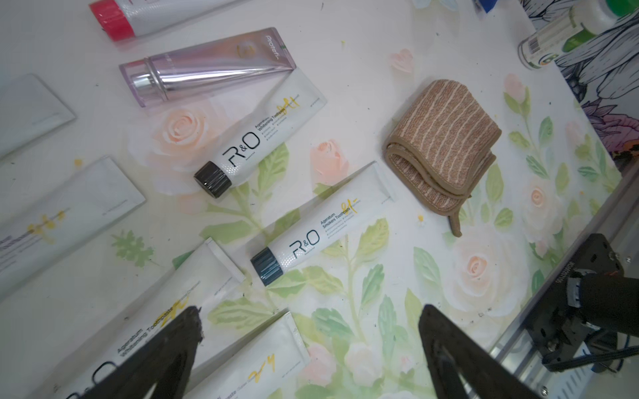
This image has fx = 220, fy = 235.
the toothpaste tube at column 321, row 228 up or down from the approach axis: down
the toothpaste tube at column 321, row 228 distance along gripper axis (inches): 4.7
